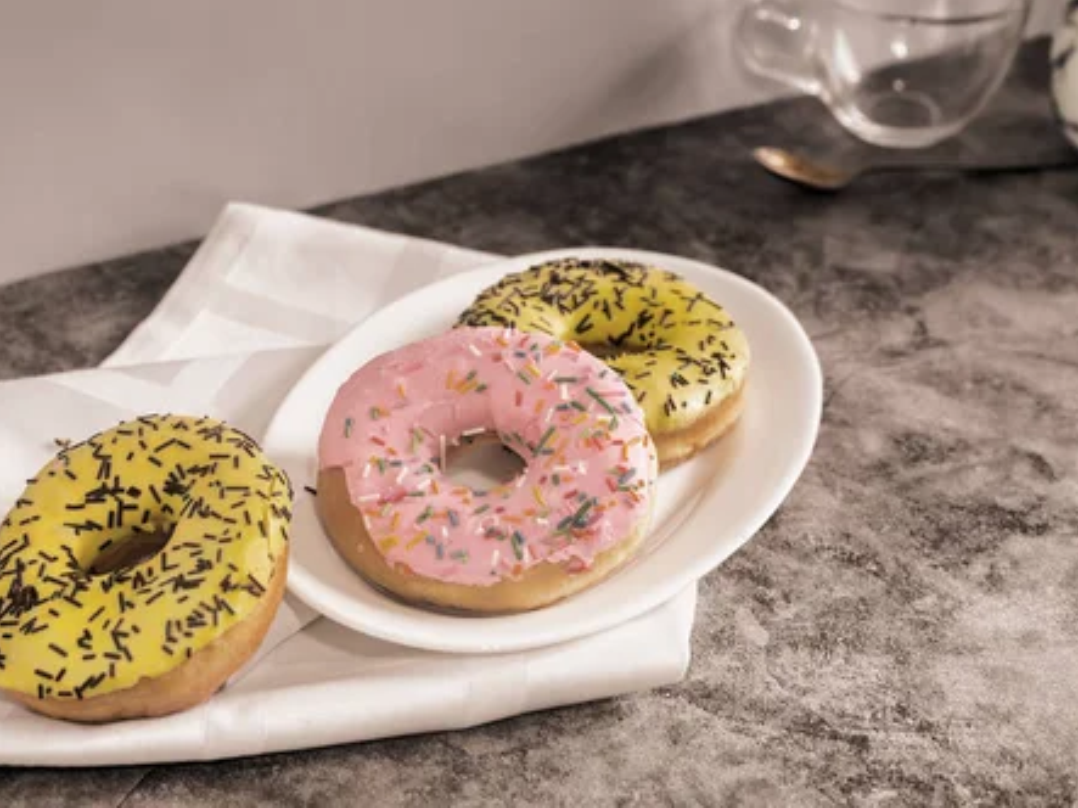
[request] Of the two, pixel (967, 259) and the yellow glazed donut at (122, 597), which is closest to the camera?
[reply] yellow glazed donut at (122, 597)
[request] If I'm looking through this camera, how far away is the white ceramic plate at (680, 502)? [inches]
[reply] 25.9
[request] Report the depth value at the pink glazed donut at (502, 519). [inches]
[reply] 24.0
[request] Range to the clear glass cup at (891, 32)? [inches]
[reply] 32.6
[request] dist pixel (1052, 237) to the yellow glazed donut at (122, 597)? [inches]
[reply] 15.0
